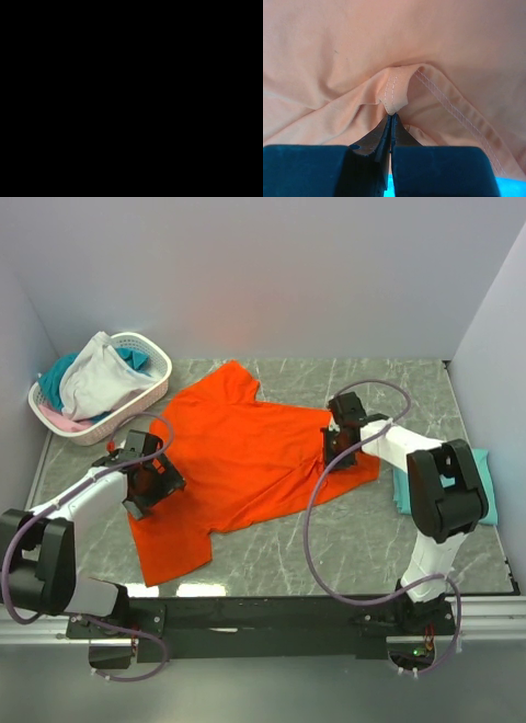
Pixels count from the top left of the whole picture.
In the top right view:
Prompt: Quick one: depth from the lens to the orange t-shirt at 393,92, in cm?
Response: 12.2cm

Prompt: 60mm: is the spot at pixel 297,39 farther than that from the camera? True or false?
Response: True

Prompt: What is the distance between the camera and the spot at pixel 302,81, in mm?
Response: 160mm

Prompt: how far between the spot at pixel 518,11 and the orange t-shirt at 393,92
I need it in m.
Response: 0.094m

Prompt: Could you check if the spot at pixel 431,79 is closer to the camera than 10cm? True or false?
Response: False

